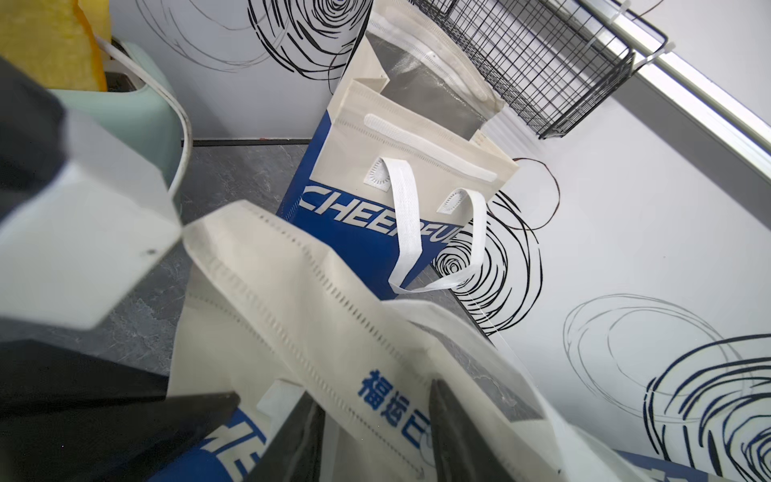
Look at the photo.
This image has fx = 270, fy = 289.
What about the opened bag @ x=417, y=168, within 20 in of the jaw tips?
Yes
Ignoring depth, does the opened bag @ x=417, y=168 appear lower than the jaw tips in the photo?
No
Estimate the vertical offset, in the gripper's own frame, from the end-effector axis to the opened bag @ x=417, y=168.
Up by 1.4 in
